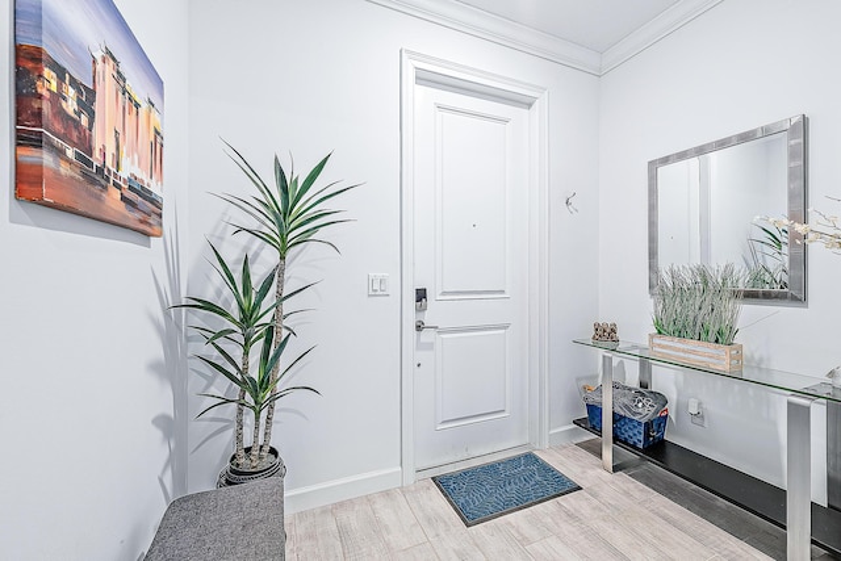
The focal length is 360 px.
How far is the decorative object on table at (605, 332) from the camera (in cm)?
223.0
